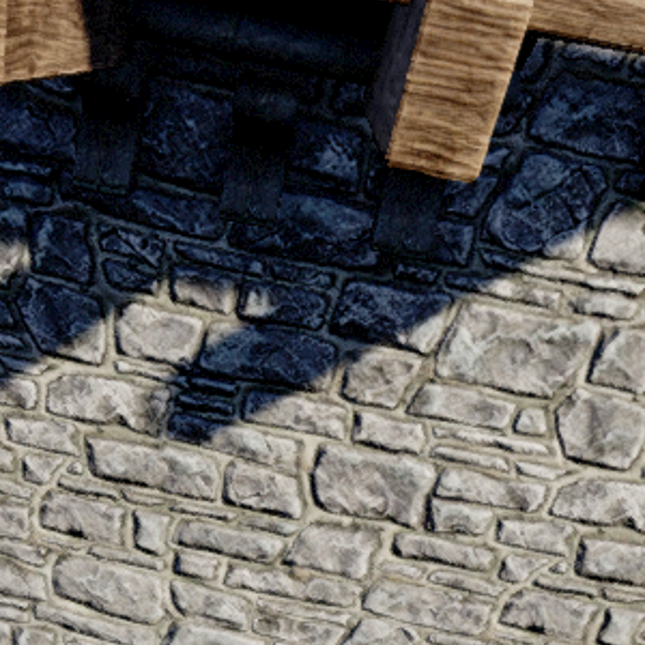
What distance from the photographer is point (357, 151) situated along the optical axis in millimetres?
3941

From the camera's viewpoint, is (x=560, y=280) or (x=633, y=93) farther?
(x=560, y=280)

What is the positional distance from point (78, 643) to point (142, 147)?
13.4 ft

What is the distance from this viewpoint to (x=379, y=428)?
4.61m

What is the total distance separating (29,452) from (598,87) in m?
4.24

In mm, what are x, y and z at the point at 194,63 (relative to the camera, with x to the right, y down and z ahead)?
(-717, -1406, 3759)

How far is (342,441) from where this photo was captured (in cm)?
465

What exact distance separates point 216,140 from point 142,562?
3187 millimetres

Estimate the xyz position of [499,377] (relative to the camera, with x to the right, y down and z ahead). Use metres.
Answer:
(1.09, 0.36, 4.46)

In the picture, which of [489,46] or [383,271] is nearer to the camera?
[489,46]

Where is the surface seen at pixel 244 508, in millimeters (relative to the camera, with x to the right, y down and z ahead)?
(-587, 1347, 4874)

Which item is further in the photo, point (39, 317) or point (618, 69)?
point (39, 317)

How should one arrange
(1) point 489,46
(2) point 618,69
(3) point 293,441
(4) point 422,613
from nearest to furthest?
(1) point 489,46 < (2) point 618,69 < (3) point 293,441 < (4) point 422,613

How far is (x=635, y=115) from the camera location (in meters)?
3.88

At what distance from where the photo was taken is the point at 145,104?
12.5ft

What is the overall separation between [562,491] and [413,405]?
3.94ft

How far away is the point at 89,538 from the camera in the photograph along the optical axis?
5.00 m

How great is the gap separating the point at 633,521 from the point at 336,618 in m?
2.23

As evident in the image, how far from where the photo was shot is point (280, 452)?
469 cm

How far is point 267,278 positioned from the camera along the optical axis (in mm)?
4220

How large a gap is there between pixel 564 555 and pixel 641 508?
61cm

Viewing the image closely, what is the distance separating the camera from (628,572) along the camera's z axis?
5.04 m

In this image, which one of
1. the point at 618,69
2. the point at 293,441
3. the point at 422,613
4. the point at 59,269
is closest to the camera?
the point at 618,69
